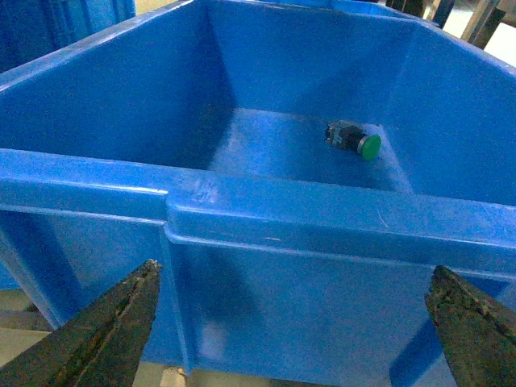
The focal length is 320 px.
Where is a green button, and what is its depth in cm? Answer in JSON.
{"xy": [372, 145], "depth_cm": 45.5}
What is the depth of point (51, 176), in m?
0.108
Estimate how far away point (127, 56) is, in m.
0.265
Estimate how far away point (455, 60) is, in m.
0.362
